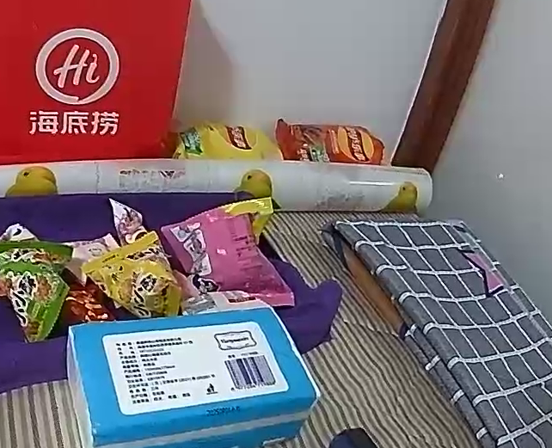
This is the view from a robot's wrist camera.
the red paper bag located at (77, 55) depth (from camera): 0.485 m
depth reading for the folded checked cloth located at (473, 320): 0.547 m
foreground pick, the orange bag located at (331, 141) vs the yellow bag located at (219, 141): the yellow bag
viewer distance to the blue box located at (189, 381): 0.318 m
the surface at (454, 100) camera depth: 0.840 m
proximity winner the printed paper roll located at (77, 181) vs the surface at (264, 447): the surface at (264, 447)
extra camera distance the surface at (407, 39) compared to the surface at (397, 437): 0.397 m
